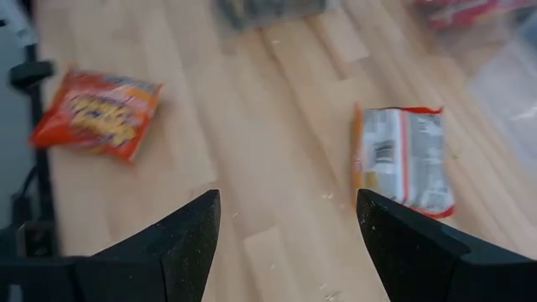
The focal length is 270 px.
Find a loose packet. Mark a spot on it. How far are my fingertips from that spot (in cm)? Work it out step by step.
Where the fingertips would meet: at (292, 198), depth ≈ 10.9 cm
Loose packet: at (403, 160), depth ≈ 31.7 cm
Forward = object depth - fingertip depth = 31.7 - 10.9 = 20.8 cm
Right of the fingertips ≈ 14.9 cm
Down from the fingertips ≈ -0.9 cm
Total distance = √(forward² + right² + down²) = √(20.8² + 14.9² + (-0.9)²) = 25.6 cm
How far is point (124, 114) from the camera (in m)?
0.330
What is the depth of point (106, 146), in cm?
32.2
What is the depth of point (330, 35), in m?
0.431
